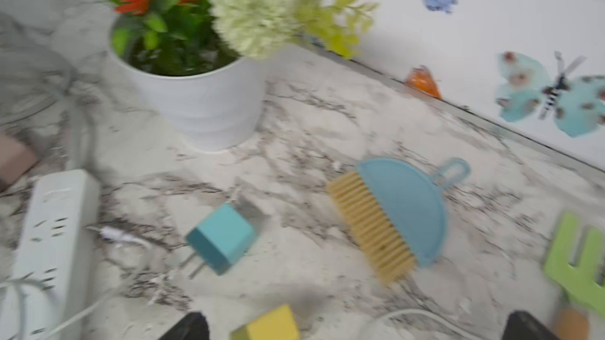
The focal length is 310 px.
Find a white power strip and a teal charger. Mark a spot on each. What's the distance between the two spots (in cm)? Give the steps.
White power strip: pixel (54, 254), depth ≈ 25.1 cm
Teal charger: pixel (221, 239), depth ≈ 26.8 cm
Difference across the image ≈ 12.8 cm
Depth difference = 26.8 − 25.1 = 1.7 cm
Distance = √(difference across the image² + depth difference²) = √(12.8² + 1.7²) = 12.9 cm
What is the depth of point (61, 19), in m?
0.44
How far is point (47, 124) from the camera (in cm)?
34.4
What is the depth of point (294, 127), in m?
0.38
